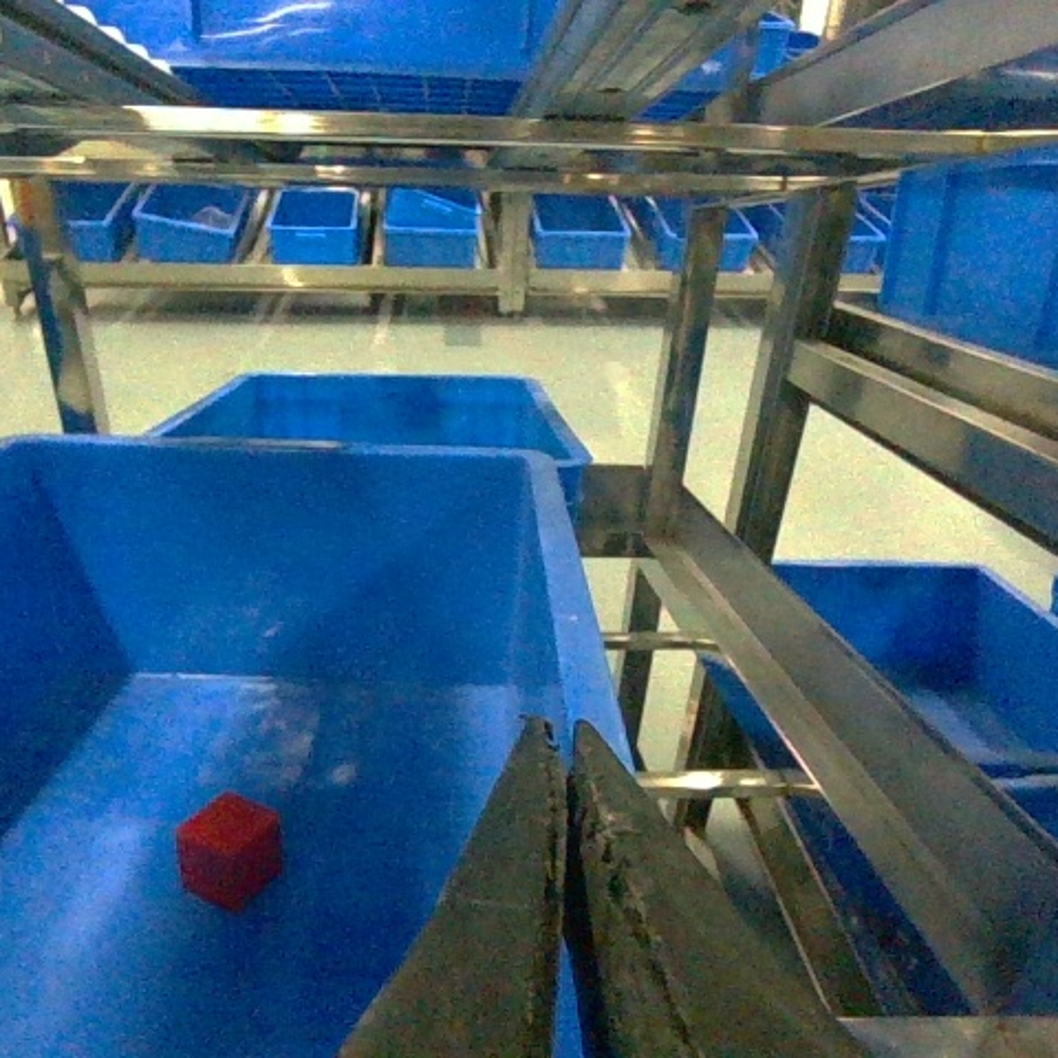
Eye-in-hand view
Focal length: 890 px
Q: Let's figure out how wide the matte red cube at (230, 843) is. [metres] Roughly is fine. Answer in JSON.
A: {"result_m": 0.05}
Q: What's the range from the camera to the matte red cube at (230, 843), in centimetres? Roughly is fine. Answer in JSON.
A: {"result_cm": 41}
